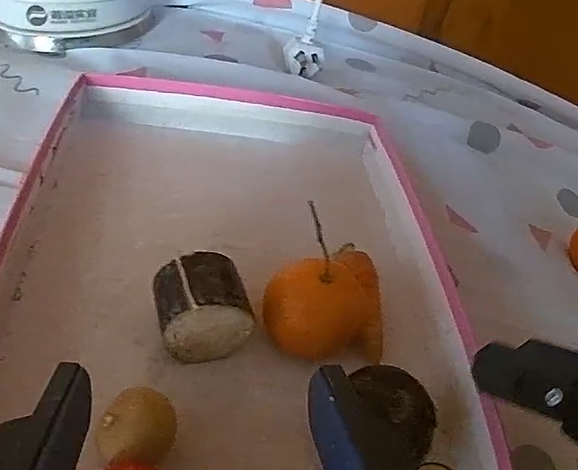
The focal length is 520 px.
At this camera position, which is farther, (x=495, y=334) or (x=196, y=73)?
(x=196, y=73)

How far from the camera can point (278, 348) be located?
20.7 centimetres

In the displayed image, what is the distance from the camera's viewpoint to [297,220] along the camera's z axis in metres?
0.270

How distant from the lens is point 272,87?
35.1 cm

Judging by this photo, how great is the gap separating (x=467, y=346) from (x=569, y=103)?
1.492 ft

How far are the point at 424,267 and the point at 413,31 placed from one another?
0.360m

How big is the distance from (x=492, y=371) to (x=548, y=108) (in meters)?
0.464

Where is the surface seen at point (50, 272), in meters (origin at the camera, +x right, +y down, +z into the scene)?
(-0.100, 0.016, 0.202)

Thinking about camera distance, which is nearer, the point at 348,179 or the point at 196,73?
the point at 348,179

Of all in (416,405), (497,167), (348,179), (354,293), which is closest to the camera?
(416,405)

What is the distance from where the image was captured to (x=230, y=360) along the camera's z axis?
19.7 cm

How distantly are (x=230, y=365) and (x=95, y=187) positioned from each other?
0.389 feet

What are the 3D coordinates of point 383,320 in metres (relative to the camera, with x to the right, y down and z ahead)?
(0.044, 0.039, 0.234)

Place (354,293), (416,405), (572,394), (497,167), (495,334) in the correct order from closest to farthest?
(572,394) < (416,405) < (354,293) < (495,334) < (497,167)

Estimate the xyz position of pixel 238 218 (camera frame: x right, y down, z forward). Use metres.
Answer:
(-0.025, -0.008, 0.258)

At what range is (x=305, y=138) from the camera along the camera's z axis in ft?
1.049

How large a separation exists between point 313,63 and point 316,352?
285 millimetres

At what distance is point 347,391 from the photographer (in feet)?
0.349

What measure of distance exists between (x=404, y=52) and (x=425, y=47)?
25mm

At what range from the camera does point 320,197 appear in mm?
290

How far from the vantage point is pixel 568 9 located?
0.471m

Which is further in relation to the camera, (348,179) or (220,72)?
(220,72)

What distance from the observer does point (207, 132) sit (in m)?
0.308
